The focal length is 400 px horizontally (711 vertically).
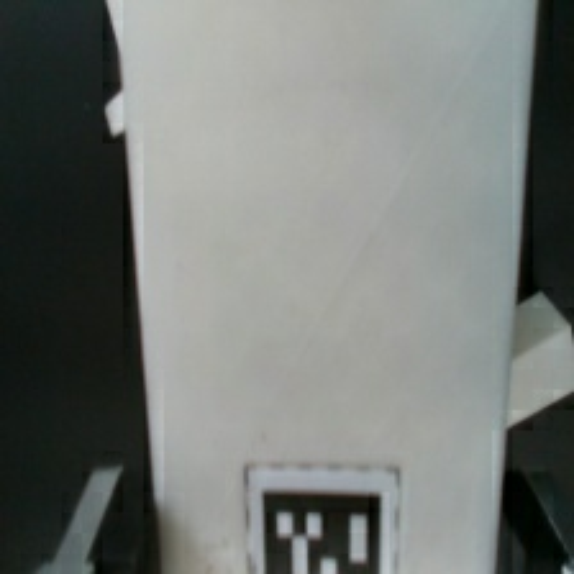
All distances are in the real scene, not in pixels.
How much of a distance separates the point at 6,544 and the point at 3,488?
0.087 feet

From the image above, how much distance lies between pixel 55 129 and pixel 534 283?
272mm

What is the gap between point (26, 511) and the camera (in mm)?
269

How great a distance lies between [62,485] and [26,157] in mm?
118

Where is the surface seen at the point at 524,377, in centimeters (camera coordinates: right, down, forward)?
(11.7, 2.7, 20.3)

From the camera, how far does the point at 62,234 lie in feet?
0.776

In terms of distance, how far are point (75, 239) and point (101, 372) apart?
1.87 inches

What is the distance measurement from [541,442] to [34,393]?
12.14 inches

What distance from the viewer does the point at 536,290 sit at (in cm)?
22.5

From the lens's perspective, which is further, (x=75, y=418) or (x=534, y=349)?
(x=75, y=418)

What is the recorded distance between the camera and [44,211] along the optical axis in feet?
0.771

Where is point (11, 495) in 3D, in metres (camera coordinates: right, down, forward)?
(-0.186, 0.080, 0.268)

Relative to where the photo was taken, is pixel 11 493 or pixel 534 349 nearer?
pixel 534 349

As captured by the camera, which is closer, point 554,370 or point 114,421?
point 554,370

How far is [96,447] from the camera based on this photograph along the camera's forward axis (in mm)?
257

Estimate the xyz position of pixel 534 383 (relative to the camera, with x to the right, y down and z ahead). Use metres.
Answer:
(0.122, 0.028, 0.203)

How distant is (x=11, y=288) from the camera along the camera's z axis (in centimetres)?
24.1

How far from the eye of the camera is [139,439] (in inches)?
10.02

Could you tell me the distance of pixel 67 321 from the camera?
24.4cm

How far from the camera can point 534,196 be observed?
217 mm

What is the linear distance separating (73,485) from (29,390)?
43mm
